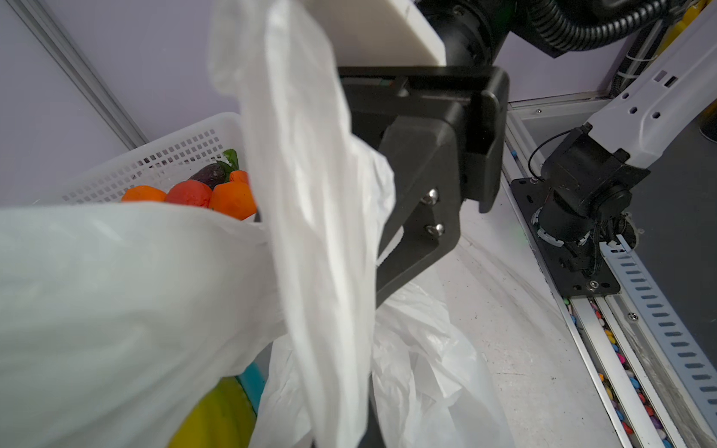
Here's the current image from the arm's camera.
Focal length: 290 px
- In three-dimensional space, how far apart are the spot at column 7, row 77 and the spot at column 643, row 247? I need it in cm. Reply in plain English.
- I get 94.3 cm.
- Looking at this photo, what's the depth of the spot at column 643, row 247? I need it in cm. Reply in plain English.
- I'd estimate 41.7 cm.
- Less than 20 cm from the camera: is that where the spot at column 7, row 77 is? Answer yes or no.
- No
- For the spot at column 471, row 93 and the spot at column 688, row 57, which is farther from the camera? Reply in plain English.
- It's the spot at column 688, row 57.
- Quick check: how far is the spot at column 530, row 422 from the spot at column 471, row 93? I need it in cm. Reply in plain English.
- Best guess: 34.5 cm.
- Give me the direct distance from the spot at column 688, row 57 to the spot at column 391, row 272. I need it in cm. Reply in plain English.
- Around 34.1 cm, point to point.
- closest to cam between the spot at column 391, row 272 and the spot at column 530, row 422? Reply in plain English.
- The spot at column 391, row 272, it seems.
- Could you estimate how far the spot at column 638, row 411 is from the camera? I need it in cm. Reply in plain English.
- About 30.9 cm.
